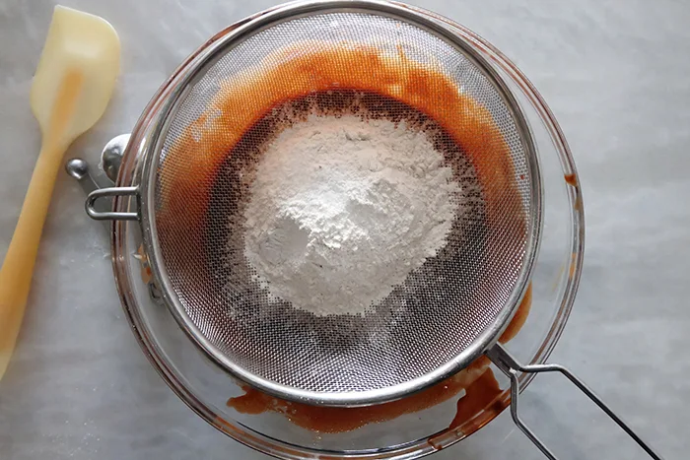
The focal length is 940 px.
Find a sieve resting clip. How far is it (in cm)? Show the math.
Location: (111, 213)
Opposite edges: (85, 207), (138, 200)
Apparent size = √((138 - 85)² + (207 - 200)²) = 53 px
True size ≈ 2.7 cm
Distance from the camera = focal length × true size / apparent size = 940 × 2.7 / 53 = 47.9 cm
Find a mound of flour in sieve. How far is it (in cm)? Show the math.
Location: (345, 212)
Opposite edges: (254, 275), (440, 153)
Apparent size = √((440 - 254)² + (275 - 153)²) = 222 px
True size ≈ 11.8 cm
Distance from the camera = focal length × true size / apparent size = 940 × 11.8 / 222 = 50.0 cm
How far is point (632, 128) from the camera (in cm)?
56.3
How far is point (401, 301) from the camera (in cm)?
51.3
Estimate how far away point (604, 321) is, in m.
0.553
